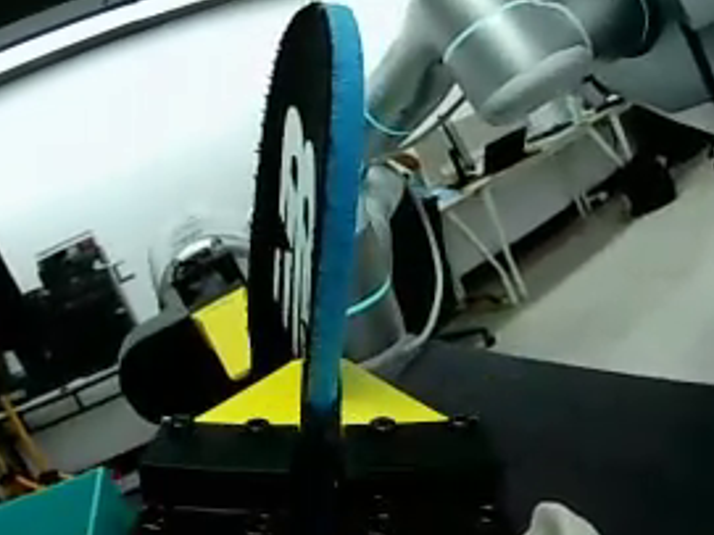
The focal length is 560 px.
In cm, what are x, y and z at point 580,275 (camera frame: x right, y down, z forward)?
(132.4, 9.0, 313.4)

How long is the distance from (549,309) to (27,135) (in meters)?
3.133

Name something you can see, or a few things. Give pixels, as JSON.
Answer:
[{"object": "insole", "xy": [312, 167]}]

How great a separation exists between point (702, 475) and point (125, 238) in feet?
10.096

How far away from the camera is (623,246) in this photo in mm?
3161

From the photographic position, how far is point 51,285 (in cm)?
253.7

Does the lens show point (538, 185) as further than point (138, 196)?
Yes

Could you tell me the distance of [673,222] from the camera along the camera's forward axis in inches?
119.91

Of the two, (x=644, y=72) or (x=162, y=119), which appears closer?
(x=644, y=72)

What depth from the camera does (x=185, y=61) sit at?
10.274 ft

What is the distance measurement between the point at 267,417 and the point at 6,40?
321.4 centimetres

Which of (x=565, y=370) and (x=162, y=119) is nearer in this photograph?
(x=565, y=370)

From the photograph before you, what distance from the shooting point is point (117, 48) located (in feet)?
9.790

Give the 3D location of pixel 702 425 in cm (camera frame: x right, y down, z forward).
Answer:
(36.1, 18.6, 49.4)

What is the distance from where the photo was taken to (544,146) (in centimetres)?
354.0

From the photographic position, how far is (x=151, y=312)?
306.2 centimetres

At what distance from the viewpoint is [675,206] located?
3260 mm

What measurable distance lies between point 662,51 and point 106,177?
9.867ft
